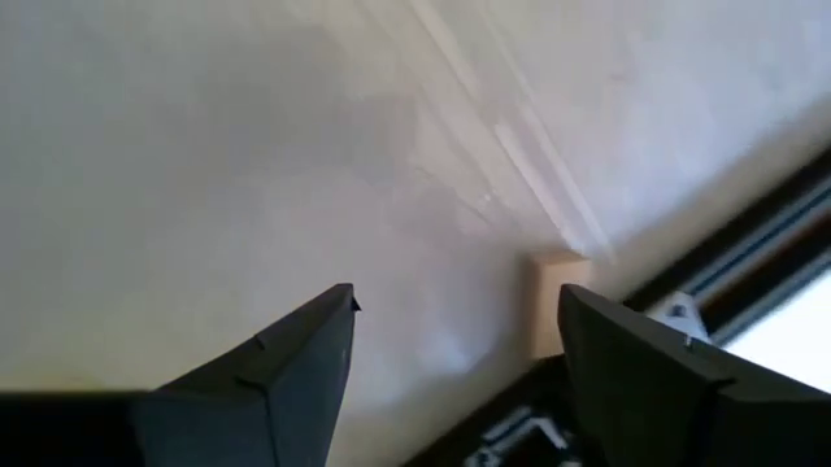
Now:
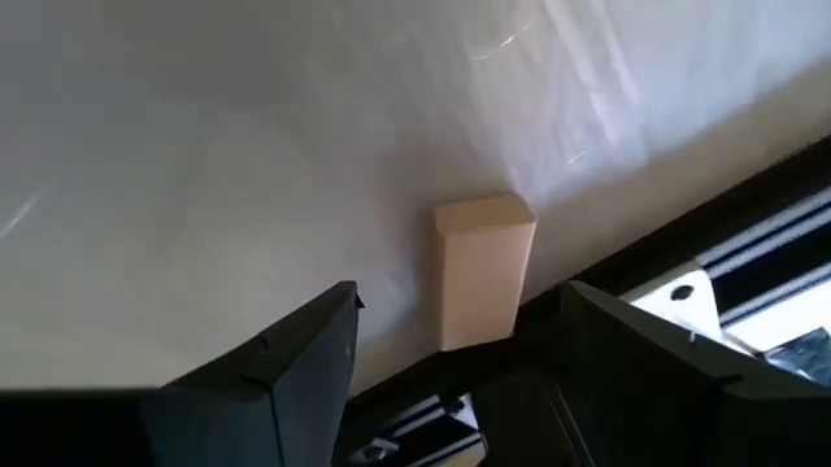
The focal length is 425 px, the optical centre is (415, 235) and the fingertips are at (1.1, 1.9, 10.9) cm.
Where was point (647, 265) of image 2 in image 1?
[654, 293]
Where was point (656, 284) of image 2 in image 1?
[662, 303]
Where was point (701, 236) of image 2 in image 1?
[685, 271]
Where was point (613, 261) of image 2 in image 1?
[638, 290]
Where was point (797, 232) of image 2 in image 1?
[741, 267]
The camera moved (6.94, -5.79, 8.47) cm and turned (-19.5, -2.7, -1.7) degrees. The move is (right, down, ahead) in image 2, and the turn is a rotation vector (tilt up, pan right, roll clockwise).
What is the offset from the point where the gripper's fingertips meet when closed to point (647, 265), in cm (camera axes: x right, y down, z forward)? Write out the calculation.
In image 1: (654, 293)
Lens distortion: small
With the camera's turn undone = (654, 293) rotated by (19.5, 2.7, 1.7) degrees = (684, 154)
Parallax in y = 154 - 265 = -111 px
Pixels from centre = 154 - 235 = -81 px
Depth = (focal length × move down - pixels from centre × move ahead) / parallax = (425 × (-5.79) - (-81) × 8.47) / (-111) = (-2460.75 - (-686.07)) / (-111) = -1774.68 / (-111) = 16.0 cm
Right of the camera = (x - centre x) × depth / focal length = (647 - 415) × 16.0 / 425 = 8.7 cm
Down from the camera = (y - centre y) × depth / focal length = (265 - 235) × 16.0 / 425 = 1.1 cm
From the fingertips = (right, down, depth) - fingertips = (8.7, 1.1, 16.0) - (1.1, 1.9, 10.9) = (7.6, -0.8, 5.1) cm
Between the fingers? no
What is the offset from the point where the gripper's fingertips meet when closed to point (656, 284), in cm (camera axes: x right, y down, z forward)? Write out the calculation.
In image 1: (662, 303)
Lens distortion: small
With the camera's turn undone = (662, 303) rotated by (19.5, 2.7, 1.7) degrees = (690, 165)
Parallax in y = 165 - 284 = -119 px
Pixels from centre = 165 - 235 = -70 px
Depth = (focal length × move down - pixels from centre × move ahead) / parallax = (425 × (-5.79) - (-70) × 8.47) / (-119) = (-2460.75 - (-592.9)) / (-119) = -1867.85 / (-119) = 15.7 cm
Right of the camera = (x - centre x) × depth / focal length = (656 - 415) × 15.7 / 425 = 8.9 cm
Down from the camera = (y - centre y) × depth / focal length = (284 - 235) × 15.7 / 425 = 1.8 cm
From the fingertips = (right, down, depth) - fingertips = (8.9, 1.8, 15.7) - (1.1, 1.9, 10.9) = (7.8, -0.1, 4.8) cm
Between the fingers? no
